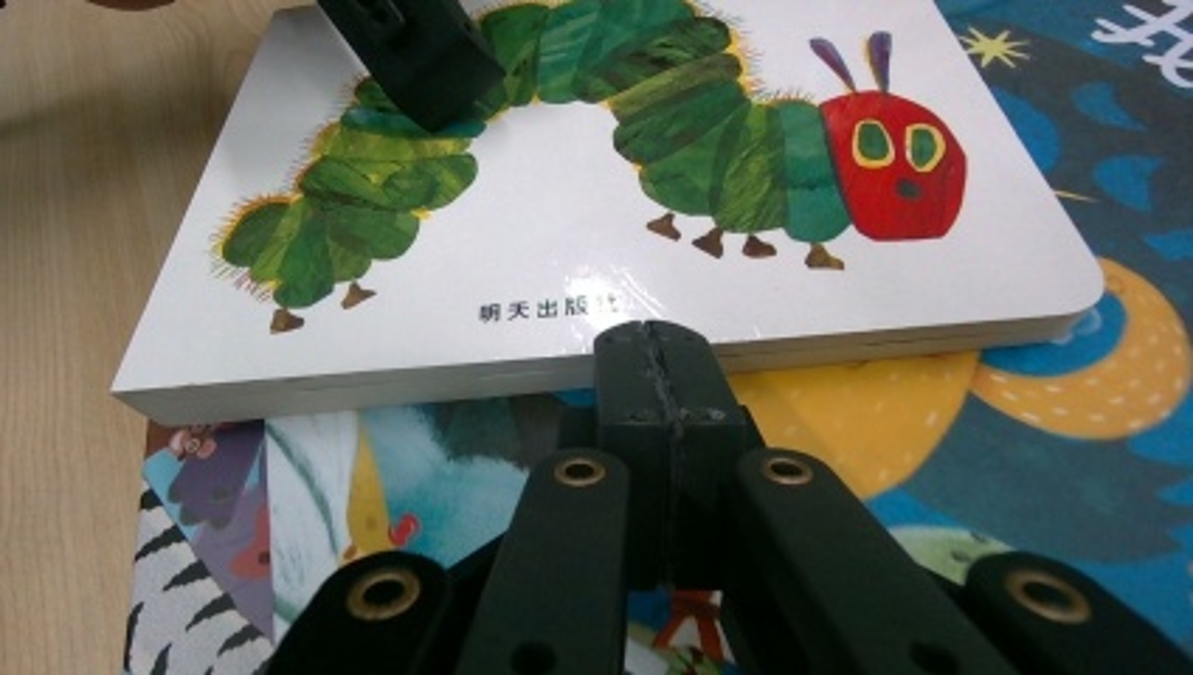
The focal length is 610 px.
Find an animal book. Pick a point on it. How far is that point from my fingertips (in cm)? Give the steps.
Where the fingertips would meet: at (643, 372), depth ≈ 11.2 cm
Animal book: at (735, 167), depth ≈ 11.3 cm
Forward = object depth − fingertip depth = 11.3 − 11.2 = 0.1 cm
Right of the fingertips ≈ 1.7 cm
Down from the fingertips ≈ -3.8 cm
Straight-line distance = √(forward² + right² + down²) = √(0.1² + 1.7² + (-3.8)²) = 4.2 cm
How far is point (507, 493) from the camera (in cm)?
10.8
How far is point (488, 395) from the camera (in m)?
0.113
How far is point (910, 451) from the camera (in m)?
0.104
